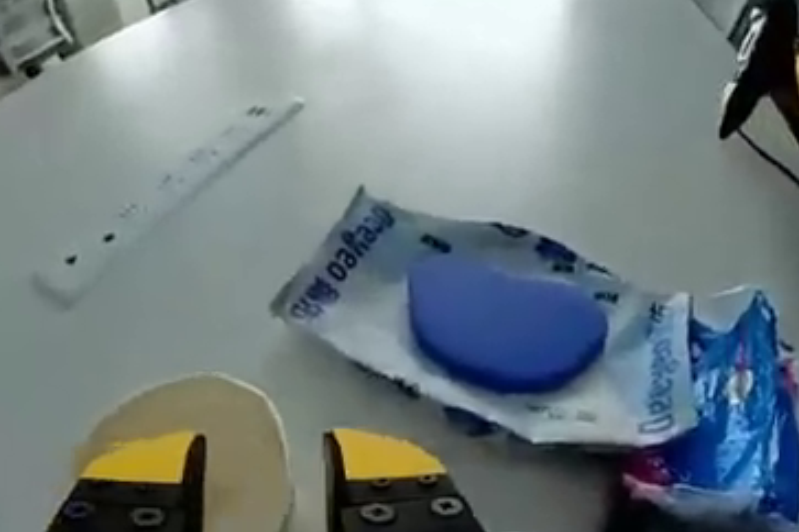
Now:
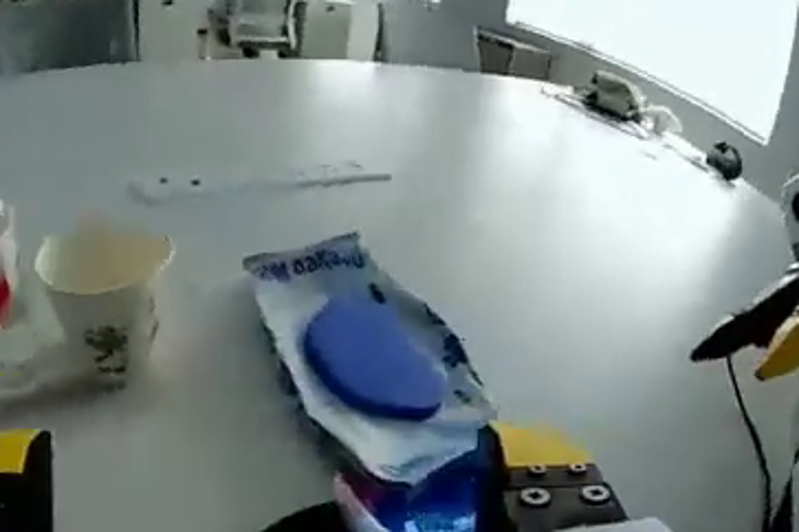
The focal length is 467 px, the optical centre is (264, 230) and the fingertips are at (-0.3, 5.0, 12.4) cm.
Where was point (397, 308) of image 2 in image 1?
[470, 246]
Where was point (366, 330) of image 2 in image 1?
[472, 292]
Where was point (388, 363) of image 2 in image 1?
[527, 312]
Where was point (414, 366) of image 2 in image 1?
[549, 295]
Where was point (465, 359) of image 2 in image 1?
[573, 255]
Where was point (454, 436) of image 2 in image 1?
[638, 344]
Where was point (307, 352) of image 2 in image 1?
[444, 368]
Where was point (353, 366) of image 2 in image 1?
[501, 344]
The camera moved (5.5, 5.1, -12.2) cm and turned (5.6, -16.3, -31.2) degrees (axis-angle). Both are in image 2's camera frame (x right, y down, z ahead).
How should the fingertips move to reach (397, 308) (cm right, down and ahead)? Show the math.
Same point in image 1: (470, 246)
Lens distortion: small
Without the rotation = (470, 246) rotated by (-5.6, 16.3, 31.2) degrees = (593, 464)
Shift in x = 593 - 397 = 196 px
Pixels from centre = 593 - 264 = 329 px
Depth = (focal length * move right - pixels from centre * move ahead) / shift = (467 * 5.5 - 329 * (-12.2)) / 196 = (2568.5 - (-4013.8)) / 196 = 6582.3 / 196 = 33.6 cm
Right of the camera ~ 9.9 cm
Down from the camera ~ 5.9 cm
Offset = (right, down, depth) - fingertips = (9.9, 5.9, 33.6) - (-0.3, 5.0, 12.4) = (10.2, 0.9, 21.2) cm
Between the fingers? no
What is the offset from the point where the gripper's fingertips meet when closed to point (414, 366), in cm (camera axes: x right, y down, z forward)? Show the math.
Same point in image 1: (549, 295)
Lens distortion: too large to triangulate
Depth ~ 27.4 cm
Right of the camera ~ 9.5 cm
Down from the camera ~ 8.5 cm
Offset = (right, down, depth) - fingertips = (9.5, 8.5, 27.4) - (-0.3, 5.0, 12.4) = (9.8, 3.5, 15.0) cm
Between the fingers? no
